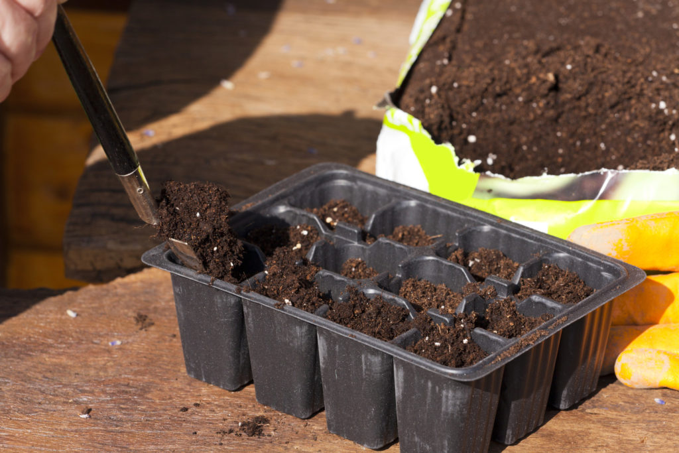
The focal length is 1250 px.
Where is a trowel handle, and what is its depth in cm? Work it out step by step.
Pixel: (103, 117)
Opposite edges: (58, 7), (154, 223)
Size in pixels = √((154 − 58)² + (223 − 7)²) = 236 px
Real size ≈ 12.5 cm
Distance = focal length × real size / size in pixels = 1250 × 12.5 / 236 = 66.2 cm
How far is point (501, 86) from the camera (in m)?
0.910
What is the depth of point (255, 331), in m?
0.687
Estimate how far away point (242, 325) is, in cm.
70.0
